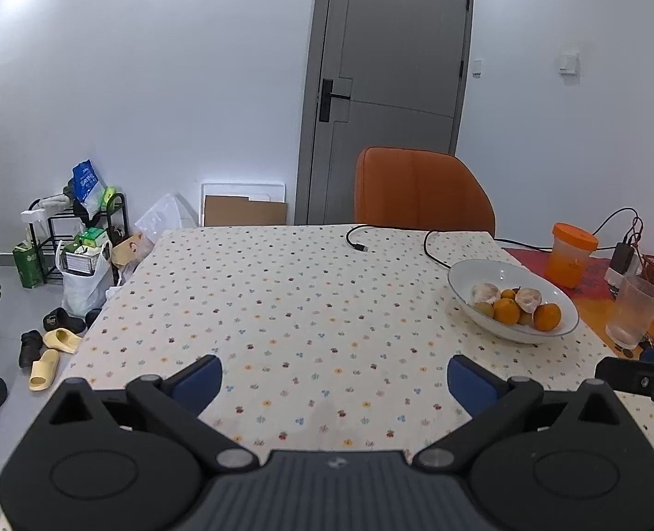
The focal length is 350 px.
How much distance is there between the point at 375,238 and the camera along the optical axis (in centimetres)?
67.6

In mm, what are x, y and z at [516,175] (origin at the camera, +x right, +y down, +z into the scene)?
(848, -411, 1345)

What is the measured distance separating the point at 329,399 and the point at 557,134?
133.3 cm

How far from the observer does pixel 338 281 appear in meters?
0.51

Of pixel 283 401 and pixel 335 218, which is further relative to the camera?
pixel 335 218

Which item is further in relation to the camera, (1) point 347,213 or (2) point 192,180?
(1) point 347,213

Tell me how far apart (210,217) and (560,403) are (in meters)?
1.90

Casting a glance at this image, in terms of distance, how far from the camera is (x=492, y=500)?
0.04 meters

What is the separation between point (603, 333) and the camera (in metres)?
0.43

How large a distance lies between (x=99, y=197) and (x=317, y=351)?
1800 millimetres

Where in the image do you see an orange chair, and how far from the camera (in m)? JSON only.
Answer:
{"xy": [423, 189], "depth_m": 0.911}

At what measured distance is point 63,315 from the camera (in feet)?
4.50

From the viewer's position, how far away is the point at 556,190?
3.610 feet

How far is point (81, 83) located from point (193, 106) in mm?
770

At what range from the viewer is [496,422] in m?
0.07

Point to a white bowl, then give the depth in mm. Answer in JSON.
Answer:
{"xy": [474, 272], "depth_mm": 514}

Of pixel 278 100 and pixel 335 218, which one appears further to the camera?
pixel 335 218

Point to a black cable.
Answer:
(358, 247)

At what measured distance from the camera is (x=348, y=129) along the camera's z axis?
1.77 m

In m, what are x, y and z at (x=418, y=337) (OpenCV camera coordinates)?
(0.110, 0.086, 0.398)
